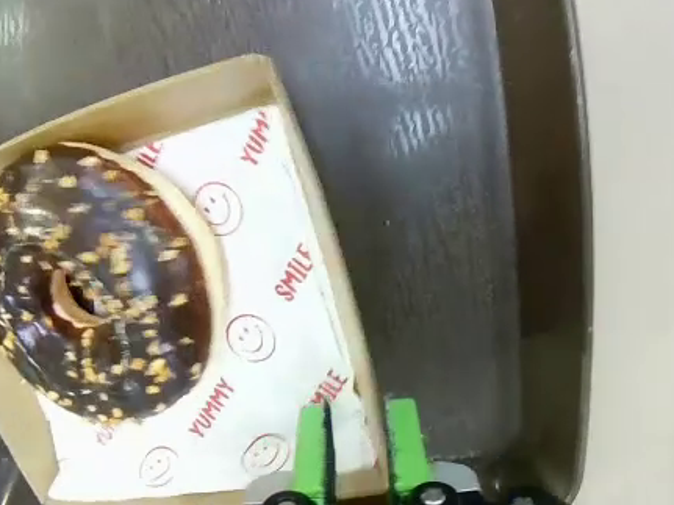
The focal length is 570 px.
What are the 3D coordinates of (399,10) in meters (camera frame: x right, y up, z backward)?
(0.039, 0.155, -0.338)

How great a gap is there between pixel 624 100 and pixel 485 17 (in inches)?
4.44

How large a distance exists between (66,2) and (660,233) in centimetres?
45.9

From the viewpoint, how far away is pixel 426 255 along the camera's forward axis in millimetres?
387

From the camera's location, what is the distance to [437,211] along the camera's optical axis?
1.240ft

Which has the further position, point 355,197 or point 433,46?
point 355,197

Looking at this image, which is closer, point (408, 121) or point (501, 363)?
point (408, 121)

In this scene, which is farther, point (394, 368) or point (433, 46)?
point (394, 368)

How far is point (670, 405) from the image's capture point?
39.8 cm

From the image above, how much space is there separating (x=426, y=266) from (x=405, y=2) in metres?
0.179

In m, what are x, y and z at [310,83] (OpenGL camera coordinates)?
(-0.017, 0.109, -0.355)

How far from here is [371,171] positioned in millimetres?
370

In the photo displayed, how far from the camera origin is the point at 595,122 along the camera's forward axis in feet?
1.155

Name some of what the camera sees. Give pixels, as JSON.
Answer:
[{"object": "box", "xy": [290, 274]}, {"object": "chocolate donut", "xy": [88, 288]}]

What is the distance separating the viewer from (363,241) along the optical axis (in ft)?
1.272

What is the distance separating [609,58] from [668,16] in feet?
0.194

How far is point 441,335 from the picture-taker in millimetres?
402

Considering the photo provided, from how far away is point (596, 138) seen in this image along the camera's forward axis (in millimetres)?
354
